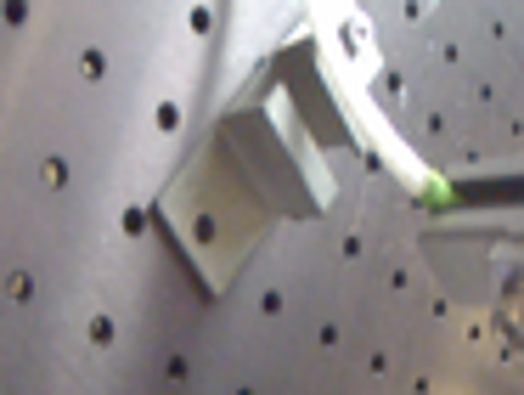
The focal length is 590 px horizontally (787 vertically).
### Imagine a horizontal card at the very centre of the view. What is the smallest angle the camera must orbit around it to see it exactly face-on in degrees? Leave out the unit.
30

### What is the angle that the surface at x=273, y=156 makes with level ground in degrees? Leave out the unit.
87

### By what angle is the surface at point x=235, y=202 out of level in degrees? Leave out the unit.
1

